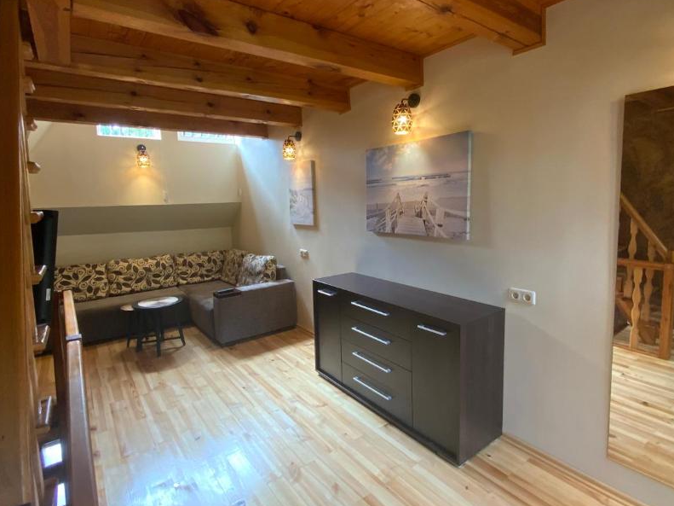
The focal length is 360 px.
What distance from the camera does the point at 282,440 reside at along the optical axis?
2.45 metres

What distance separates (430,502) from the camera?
1942 millimetres

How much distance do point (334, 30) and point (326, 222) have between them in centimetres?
194

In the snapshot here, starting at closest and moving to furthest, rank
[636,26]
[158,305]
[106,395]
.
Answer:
1. [636,26]
2. [106,395]
3. [158,305]

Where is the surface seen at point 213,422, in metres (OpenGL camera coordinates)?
(-0.89, -1.21, -2.67)

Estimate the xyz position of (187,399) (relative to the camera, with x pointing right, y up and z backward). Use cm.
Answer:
(-120, -117, -298)

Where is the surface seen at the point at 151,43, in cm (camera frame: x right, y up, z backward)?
(-121, 137, -231)

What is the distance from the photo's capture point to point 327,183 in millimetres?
3706

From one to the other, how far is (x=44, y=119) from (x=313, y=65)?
2759mm

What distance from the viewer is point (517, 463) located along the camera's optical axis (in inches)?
85.7

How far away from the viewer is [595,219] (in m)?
1.85

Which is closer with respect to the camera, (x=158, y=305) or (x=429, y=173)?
(x=429, y=173)

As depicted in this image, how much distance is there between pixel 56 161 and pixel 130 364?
2607mm

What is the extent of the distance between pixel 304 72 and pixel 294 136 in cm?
120

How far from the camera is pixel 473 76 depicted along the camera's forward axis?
7.50 ft

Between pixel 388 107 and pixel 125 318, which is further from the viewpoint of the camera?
pixel 125 318

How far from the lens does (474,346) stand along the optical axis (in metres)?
2.11

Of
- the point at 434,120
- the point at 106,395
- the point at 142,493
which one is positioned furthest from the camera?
the point at 106,395

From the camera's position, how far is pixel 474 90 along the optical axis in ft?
7.52

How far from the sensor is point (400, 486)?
205 cm

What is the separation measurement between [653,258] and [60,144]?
5574 millimetres

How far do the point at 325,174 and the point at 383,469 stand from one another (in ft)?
8.59

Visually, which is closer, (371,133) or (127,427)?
(127,427)
